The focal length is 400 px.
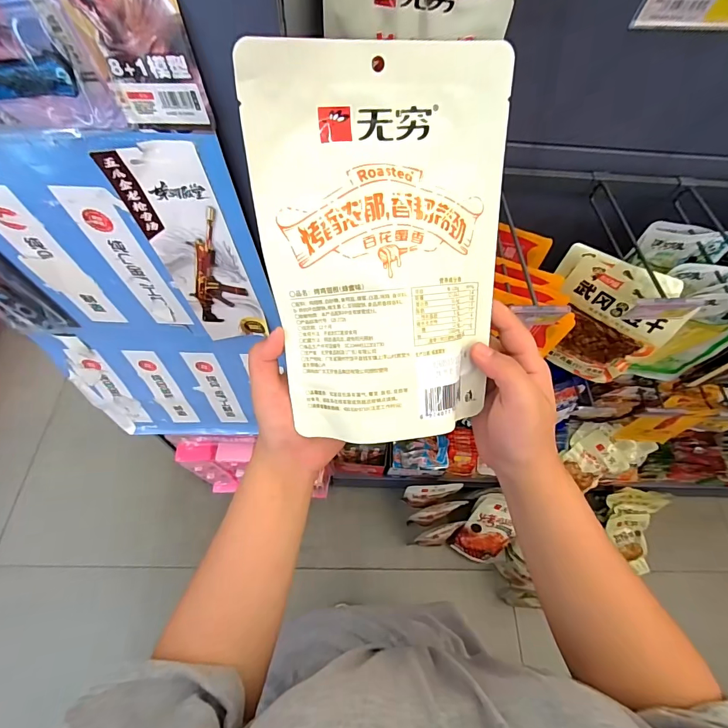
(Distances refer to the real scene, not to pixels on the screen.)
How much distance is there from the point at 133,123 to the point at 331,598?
4.087ft

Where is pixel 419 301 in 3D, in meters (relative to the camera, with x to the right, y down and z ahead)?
(0.037, -0.042, 0.267)

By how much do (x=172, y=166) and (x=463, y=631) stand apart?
624 mm

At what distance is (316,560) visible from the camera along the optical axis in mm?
1203

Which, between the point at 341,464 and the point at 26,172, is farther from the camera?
the point at 341,464

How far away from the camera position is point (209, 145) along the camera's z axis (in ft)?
0.976

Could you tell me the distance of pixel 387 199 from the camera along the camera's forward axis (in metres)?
0.255

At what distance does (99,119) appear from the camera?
287 millimetres

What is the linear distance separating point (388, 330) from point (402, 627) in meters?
0.360

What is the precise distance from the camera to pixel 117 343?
0.566 meters

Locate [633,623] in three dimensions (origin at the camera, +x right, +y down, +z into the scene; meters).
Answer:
(0.190, 0.183, 0.283)

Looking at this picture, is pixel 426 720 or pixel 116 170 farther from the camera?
pixel 116 170

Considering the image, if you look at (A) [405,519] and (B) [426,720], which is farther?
(A) [405,519]

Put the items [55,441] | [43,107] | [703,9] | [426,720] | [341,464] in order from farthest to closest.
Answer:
[55,441] > [341,464] > [43,107] > [703,9] > [426,720]

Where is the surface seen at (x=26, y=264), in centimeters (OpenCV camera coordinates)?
(-35.8, -10.5, 42.6)

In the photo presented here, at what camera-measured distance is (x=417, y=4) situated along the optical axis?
0.348m

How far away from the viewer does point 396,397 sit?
0.278 metres

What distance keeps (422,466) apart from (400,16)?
0.999 meters

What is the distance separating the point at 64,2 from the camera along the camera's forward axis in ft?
0.765

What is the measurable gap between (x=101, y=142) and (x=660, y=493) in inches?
60.15

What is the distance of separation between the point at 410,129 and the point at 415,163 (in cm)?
2.0

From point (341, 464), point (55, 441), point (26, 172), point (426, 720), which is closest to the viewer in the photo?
point (426, 720)

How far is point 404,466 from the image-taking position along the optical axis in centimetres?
114.9
